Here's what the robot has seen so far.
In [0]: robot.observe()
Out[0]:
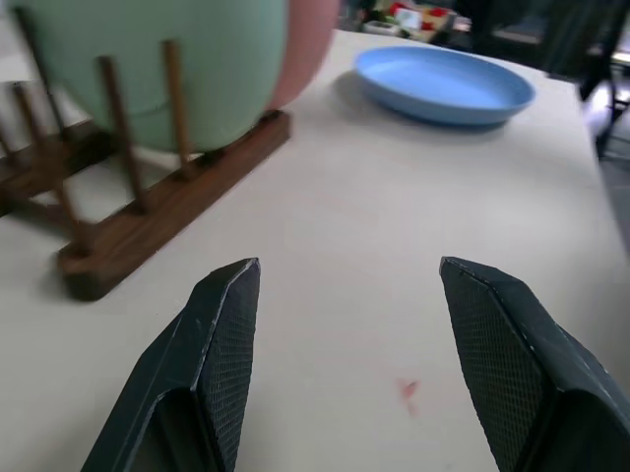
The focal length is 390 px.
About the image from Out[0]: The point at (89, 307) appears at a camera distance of 184 mm.
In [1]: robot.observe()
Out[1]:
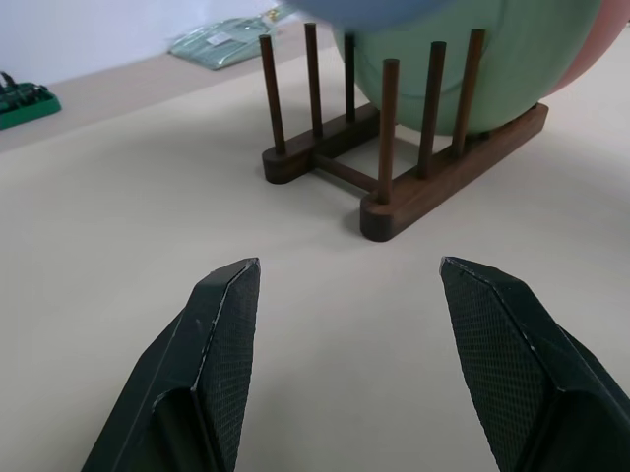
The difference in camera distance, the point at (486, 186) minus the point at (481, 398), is 183 mm.
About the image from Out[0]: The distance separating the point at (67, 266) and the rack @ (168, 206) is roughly 61 mm.
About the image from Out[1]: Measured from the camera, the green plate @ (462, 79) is 235 mm away.
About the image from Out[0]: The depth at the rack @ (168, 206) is 218 mm.
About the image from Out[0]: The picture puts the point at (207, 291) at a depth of 78 mm.
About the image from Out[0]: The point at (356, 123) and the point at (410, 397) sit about 271 mm from each other.
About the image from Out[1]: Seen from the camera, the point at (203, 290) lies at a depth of 77 mm.
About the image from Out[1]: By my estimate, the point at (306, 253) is 221 mm from the camera.
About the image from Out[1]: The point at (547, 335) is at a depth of 66 mm.
